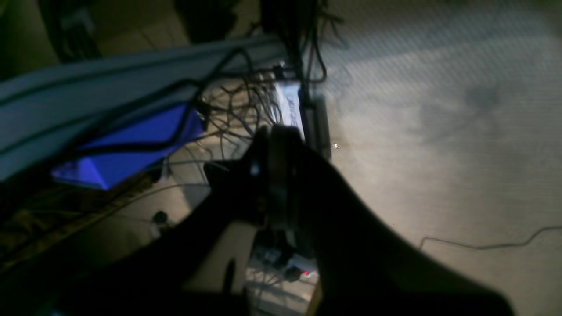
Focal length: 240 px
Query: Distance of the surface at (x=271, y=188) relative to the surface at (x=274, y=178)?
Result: 0.4 cm or so.
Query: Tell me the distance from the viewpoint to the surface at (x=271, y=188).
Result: About 8.9 cm from the camera.
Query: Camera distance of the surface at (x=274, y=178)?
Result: 8.8 cm, roughly.
